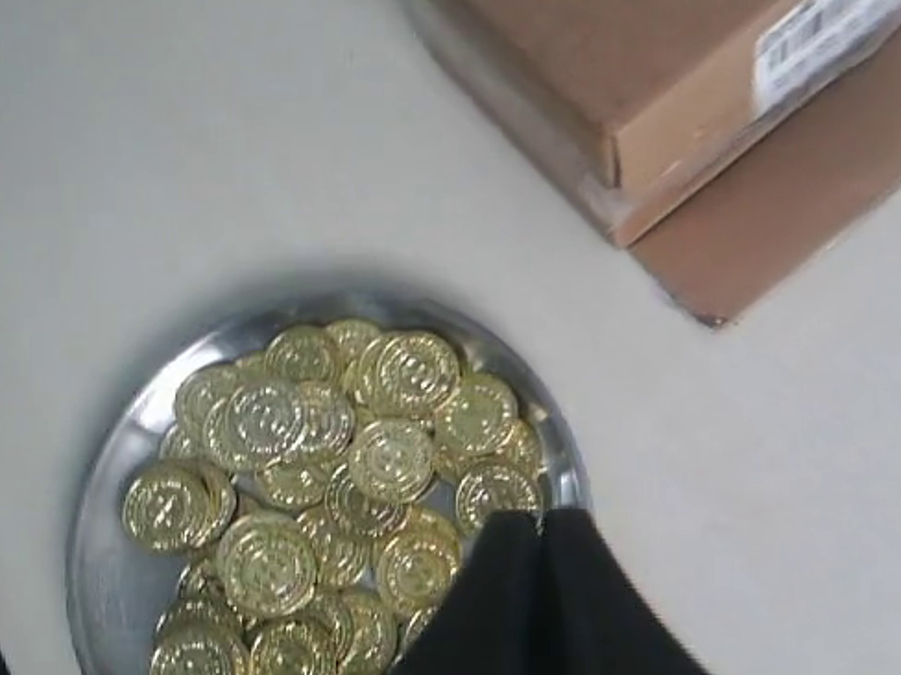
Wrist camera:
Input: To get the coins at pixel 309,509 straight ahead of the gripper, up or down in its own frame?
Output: Down.
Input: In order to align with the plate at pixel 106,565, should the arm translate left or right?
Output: Left.
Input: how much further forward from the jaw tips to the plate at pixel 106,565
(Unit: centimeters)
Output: 20.7 cm.
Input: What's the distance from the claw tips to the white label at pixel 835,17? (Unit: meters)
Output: 0.264 m.
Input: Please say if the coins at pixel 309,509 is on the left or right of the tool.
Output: Left.
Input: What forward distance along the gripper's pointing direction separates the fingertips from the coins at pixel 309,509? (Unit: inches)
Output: 8.4 in.
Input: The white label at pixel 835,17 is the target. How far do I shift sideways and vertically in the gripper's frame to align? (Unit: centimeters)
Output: Right 10.7 cm, then up 6.3 cm.
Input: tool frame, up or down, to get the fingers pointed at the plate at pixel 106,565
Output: Down.
